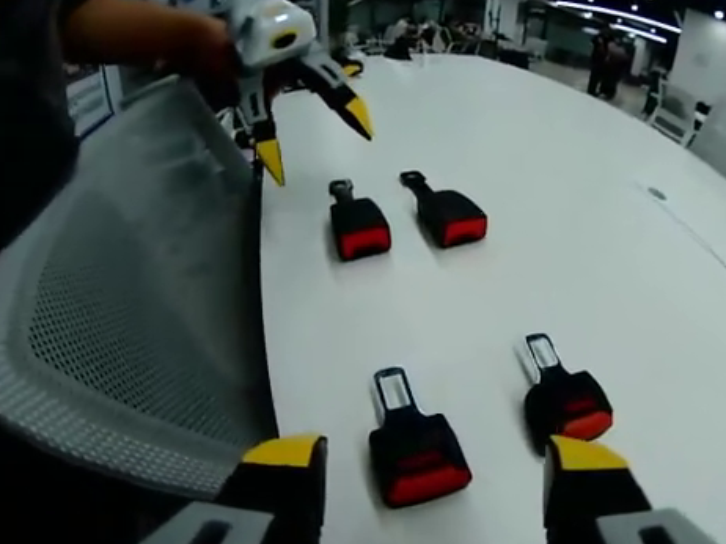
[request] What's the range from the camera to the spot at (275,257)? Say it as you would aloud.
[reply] three hundred twenty-four millimetres
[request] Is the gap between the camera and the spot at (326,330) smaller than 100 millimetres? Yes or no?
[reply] no
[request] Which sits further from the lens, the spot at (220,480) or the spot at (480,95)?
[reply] the spot at (480,95)
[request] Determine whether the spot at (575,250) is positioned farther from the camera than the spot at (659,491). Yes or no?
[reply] yes
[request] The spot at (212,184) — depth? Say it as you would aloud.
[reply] three hundred sixty-five millimetres
